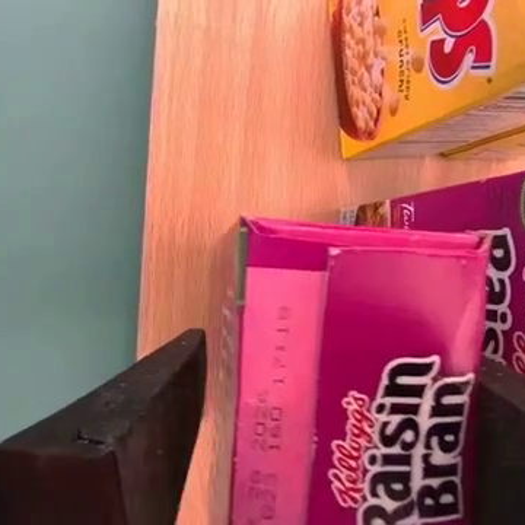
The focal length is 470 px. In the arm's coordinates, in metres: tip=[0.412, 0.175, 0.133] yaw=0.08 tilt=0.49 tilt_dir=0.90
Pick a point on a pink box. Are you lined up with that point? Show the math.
Pink box: pixel (359, 387)
Going straight down, the gripper lands at: (311, 349)
Error right in the picture ≈ -0.007 m (measured parallel to the ground, though from here the point appears right of the landing spot)
Error up in the picture ≈ 0.000 m
Picture right, in the arm's axes = (cos(yaw), sin(yaw)) = (cos(0.08), sin(0.08)) = (0.997, 0.080)
Picture up, in the arm's axes = (-sin(yaw), cos(yaw)) = (-0.080, 0.997)
Move = error right × picture right + error up × picture up = -0.007 × (0.997, 0.080) + 0.000 × (-0.080, 0.997) = (-0.007, -0.001) m
Goal = tip + move = (0.412, 0.175) + (-0.007, -0.001) = (0.405, 0.174) m
Length of the move = √((-0.007)² + (-0.001)²) = 0.007 m
Lined up (within 0.02 m)? 0.007 < 0.02, so yes
